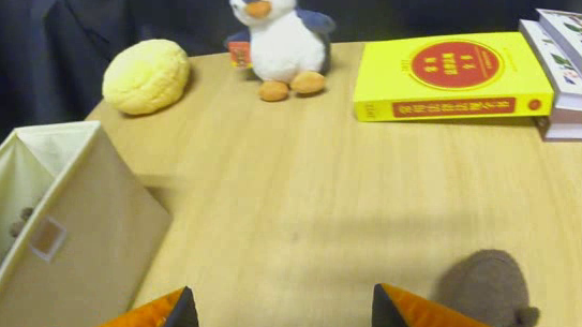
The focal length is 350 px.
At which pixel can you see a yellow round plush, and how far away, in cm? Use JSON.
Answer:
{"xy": [146, 76], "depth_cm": 54.5}

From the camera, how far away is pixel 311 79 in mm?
520

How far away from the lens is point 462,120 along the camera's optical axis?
43.1 centimetres

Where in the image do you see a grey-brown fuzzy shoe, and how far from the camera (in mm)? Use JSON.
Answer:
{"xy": [489, 291], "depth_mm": 226}

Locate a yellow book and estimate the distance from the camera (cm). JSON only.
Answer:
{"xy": [449, 76], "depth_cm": 42.3}

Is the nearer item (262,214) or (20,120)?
(262,214)

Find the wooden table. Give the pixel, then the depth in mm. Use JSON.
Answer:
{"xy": [338, 203], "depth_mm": 391}

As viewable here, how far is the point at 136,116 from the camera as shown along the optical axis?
61.5 cm

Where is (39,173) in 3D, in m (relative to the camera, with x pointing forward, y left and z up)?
(0.397, 0.347, -0.019)

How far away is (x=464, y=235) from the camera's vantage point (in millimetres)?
324

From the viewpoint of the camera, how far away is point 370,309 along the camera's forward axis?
0.975 feet

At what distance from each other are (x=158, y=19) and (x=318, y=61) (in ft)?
2.002

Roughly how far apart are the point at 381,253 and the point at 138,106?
48.0 cm

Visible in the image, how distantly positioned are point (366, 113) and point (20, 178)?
0.483 meters

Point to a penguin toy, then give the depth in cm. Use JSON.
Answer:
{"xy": [278, 34], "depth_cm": 49.7}

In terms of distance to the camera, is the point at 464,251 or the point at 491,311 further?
the point at 464,251

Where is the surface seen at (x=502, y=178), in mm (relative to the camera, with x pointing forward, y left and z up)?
(356, -245, -22)

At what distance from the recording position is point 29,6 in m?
0.690

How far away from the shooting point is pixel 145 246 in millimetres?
368

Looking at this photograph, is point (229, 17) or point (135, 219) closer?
point (135, 219)

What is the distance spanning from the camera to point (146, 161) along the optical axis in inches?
20.31

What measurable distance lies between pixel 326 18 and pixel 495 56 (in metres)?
0.258

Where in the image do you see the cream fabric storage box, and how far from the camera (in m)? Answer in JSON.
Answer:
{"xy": [46, 234], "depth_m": 0.232}
